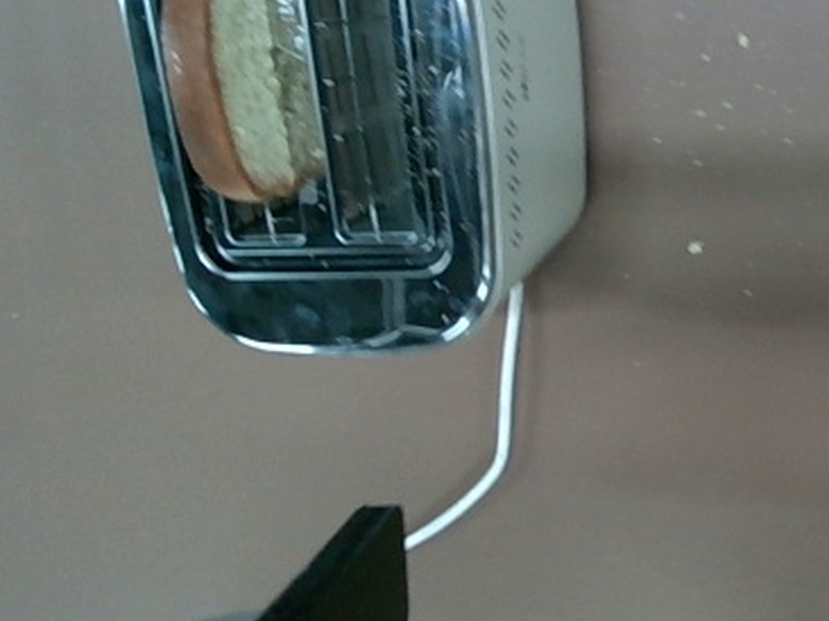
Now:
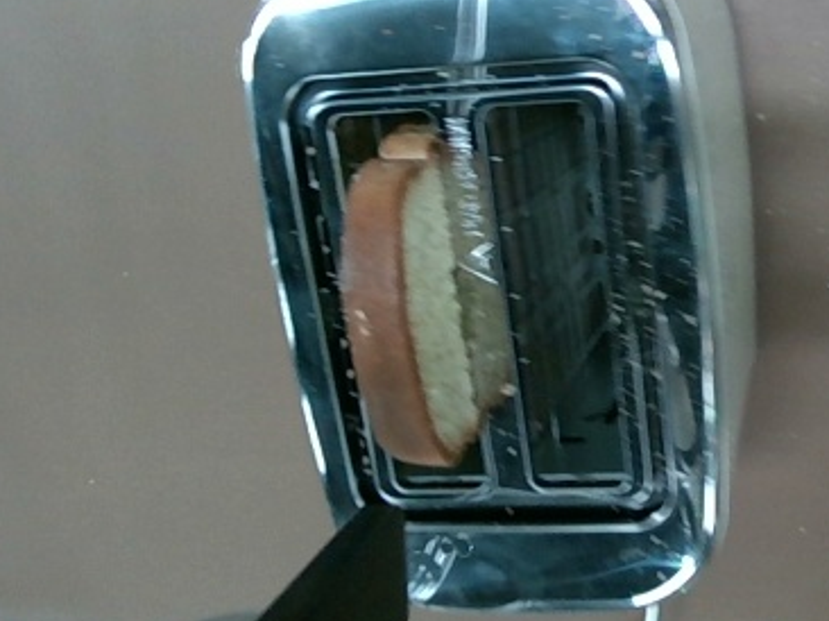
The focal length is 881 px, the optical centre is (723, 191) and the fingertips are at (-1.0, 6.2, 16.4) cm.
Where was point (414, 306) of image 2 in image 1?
[222, 57]
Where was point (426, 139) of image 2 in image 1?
out of view
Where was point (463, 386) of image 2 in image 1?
[277, 144]
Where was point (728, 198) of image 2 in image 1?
[539, 35]
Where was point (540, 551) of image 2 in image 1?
[347, 295]
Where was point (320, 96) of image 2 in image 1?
out of view
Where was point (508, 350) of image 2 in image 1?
[317, 121]
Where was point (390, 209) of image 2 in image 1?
out of view
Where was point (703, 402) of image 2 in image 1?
[475, 165]
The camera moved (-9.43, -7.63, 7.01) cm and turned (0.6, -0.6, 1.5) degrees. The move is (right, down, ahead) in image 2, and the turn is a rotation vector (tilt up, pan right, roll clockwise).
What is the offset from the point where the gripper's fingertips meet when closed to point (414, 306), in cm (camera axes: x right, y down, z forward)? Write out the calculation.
In image 1: (222, 57)
Lens distortion: small
Corrected for the turn = (222, 57) rotated by (-0.6, 0.6, -1.5) degrees = (232, 80)
Parallax in y = 80 - 306 = -226 px
Pixels from centre = 80 - 191 = -111 px
Depth = (focal length · move down - pixels from centre · move ahead) / parallax = (881 · (-7.63) - (-111) · 7.01) / (-226) = (-6722.03 - (-778.11)) / (-226) = -5943.92 / (-226) = 26.3 cm
Right of the camera = (x - centre x) · depth / focal length = (414 - 723) · 26.3 / 881 = -9.2 cm
Down from the camera = (y - centre y) · depth / focal length = (306 - 191) · 26.3 / 881 = 3.4 cm
From the fingertips = (right, down, depth) - fingertips = (-9.2, 3.4, 26.3) - (-1.0, 6.2, 16.4) = (-8.2, -2.8, 9.9) cm
Would the fingertips close on that exact spot? no
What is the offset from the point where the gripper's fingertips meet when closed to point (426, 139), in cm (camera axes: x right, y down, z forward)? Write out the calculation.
In image 1: out of view, so can't triangulate
Estimated depth ≈ 28.2 cm
Right of the camera = (x - centre x) · depth / focal length = (426 - 723) · 28.2 / 881 = -9.5 cm
Down from the camera = (y - centre y) · depth / focal length = (139 - 191) · 28.2 / 881 = -1.7 cm
From the fingertips = (right, down, depth) - fingertips = (-9.5, -1.7, 28.2) - (-1.0, 6.2, 16.4) = (-8.5, -7.9, 11.8) cm
Would the fingertips close on that exact spot? no
